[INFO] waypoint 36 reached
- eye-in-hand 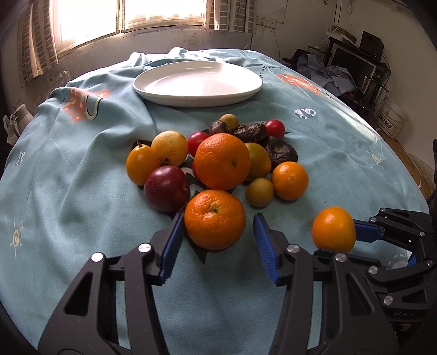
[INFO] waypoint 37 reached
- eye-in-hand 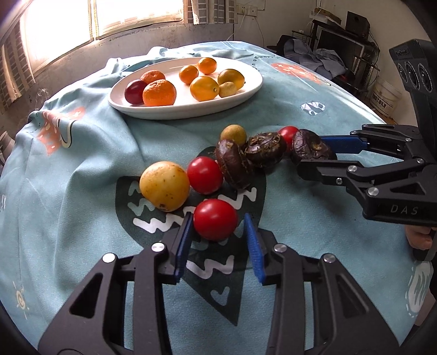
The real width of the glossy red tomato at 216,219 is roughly 30 mm.
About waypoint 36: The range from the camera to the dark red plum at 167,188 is 123 mm.
